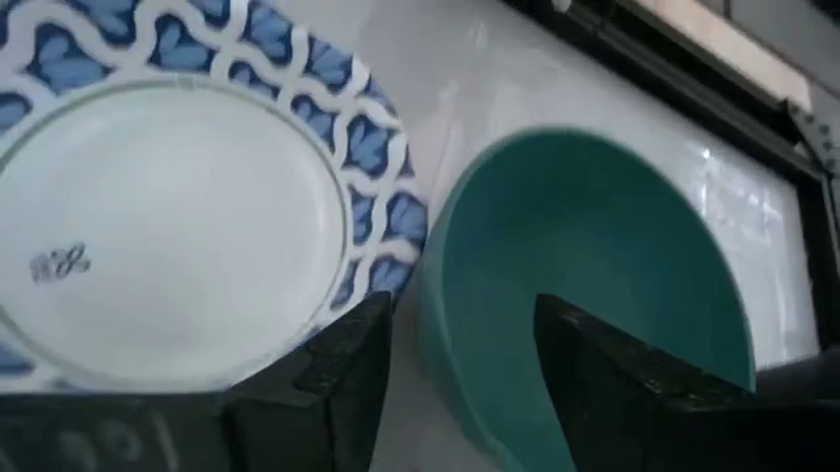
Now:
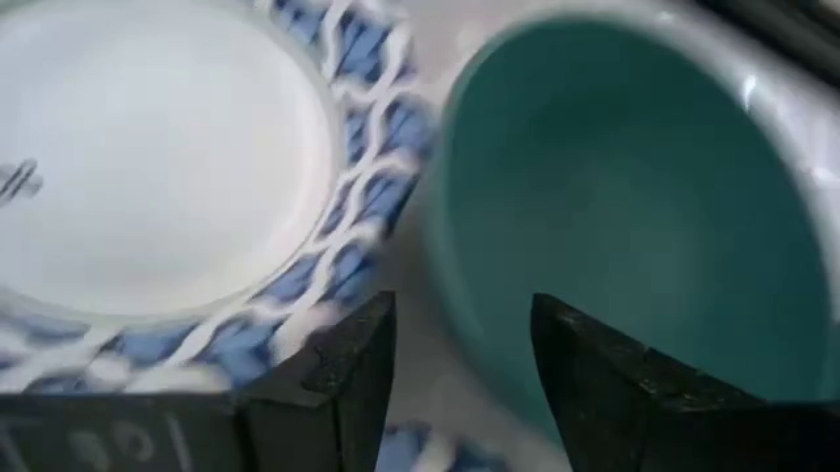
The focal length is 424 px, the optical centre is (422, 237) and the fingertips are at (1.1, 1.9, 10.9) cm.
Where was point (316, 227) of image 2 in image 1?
[326, 301]
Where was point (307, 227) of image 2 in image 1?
[317, 301]
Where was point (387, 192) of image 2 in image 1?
[391, 275]
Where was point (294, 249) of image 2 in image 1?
[306, 322]
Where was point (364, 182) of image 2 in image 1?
[369, 264]
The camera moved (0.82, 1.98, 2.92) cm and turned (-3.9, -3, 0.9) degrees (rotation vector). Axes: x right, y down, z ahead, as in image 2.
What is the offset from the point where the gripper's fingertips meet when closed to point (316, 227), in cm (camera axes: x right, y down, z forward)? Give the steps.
Match in image 1: (326, 301)
Lens distortion: small
Corrected for the turn = (326, 301) rotated by (3.9, 3, -0.9) degrees = (351, 273)
Parallax in y = 273 − 227 = 46 px
Pixels from centre = 273 − 237 = 36 px
Depth = (focal length × move down − pixels from centre × move ahead) ÷ parallax = (424 × 1.98 − 36 × 2.92) ÷ 46 = (839.52 − 105.12) ÷ 46 = 734.4 ÷ 46 = 16.0 cm
Right of the camera = (x − centre x) × depth ÷ focal length = (316 − 422) × 16.0 ÷ 424 = -4.0 cm
Down from the camera = (y − centre y) × depth ÷ focal length = (227 − 237) × 16.0 ÷ 424 = -0.4 cm
From the fingertips = (right, down, depth) − fingertips = (-4.0, -0.4, 16.0) − (1.1, 1.9, 10.9) = (-5.1, -2.3, 5.1) cm
Between the fingers? no
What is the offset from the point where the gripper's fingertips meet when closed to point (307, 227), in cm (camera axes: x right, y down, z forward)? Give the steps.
Match in image 1: (317, 301)
Lens distortion: small
Corrected for the turn = (317, 301) rotated by (3.9, 3, -0.9) degrees = (342, 273)
Parallax in y = 273 − 227 = 46 px
Pixels from centre = 273 − 237 = 36 px
Depth = (focal length × move down − pixels from centre × move ahead) ÷ parallax = (424 × 1.98 − 36 × 2.92) ÷ 46 = (839.52 − 105.12) ÷ 46 = 734.4 ÷ 46 = 16.0 cm
Right of the camera = (x − centre x) × depth ÷ focal length = (307 − 422) × 16.0 ÷ 424 = -4.3 cm
Down from the camera = (y − centre y) × depth ÷ focal length = (227 − 237) × 16.0 ÷ 424 = -0.4 cm
From the fingertips = (right, down, depth) − fingertips = (-4.3, -0.4, 16.0) − (1.1, 1.9, 10.9) = (-5.4, -2.3, 5.1) cm
Between the fingers? no
